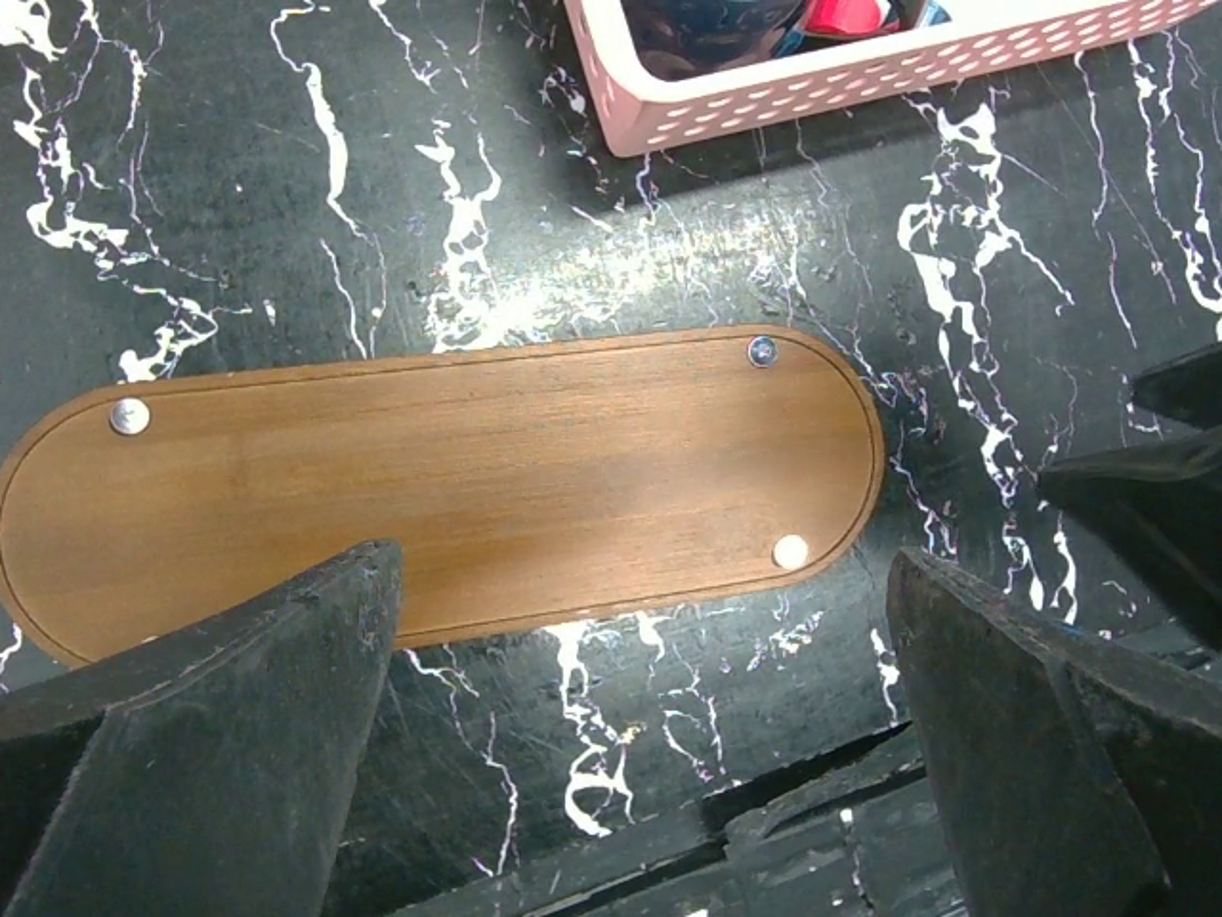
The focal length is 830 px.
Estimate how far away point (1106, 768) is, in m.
0.079
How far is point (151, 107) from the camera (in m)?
0.287
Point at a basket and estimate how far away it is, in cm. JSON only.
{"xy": [659, 113], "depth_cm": 26.3}
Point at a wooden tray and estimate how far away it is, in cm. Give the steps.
Pixel: (587, 476)
Endpoints: (421, 358), (447, 639)
Size in pixels = √((447 − 421)² + (639 − 358)²) = 282 px
True size ≈ 9.9 cm
Distance from the camera = focal length × true size ÷ size in pixels = 830 × 9.9 ÷ 282 = 29.1 cm
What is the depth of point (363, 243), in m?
0.304
